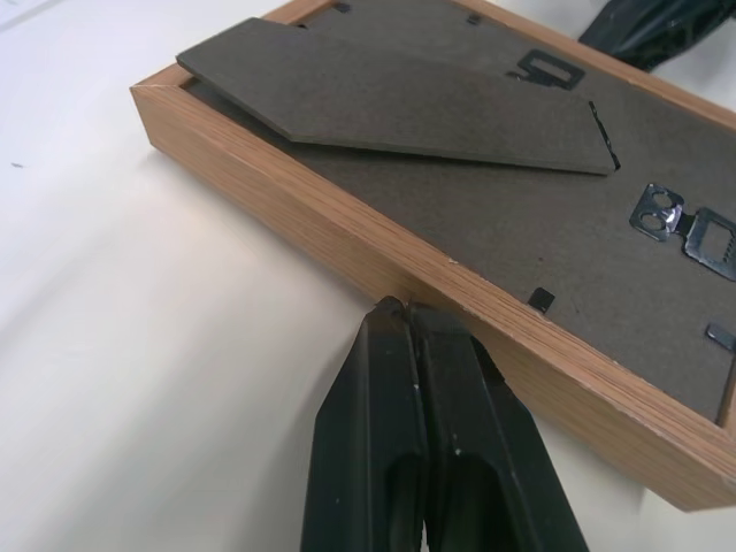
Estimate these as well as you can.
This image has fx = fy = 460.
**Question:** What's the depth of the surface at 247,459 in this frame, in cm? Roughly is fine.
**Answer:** 10 centimetres from the camera.

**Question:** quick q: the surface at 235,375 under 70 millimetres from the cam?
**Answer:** No.

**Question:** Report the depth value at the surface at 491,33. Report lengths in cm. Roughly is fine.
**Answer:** Its depth is about 16 centimetres.

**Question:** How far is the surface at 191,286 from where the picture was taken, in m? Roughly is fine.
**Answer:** Maybe 0.12 metres.

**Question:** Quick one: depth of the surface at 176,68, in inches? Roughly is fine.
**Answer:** It's about 5 inches away.

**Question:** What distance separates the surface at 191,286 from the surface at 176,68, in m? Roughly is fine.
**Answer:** Close to 0.06 metres.

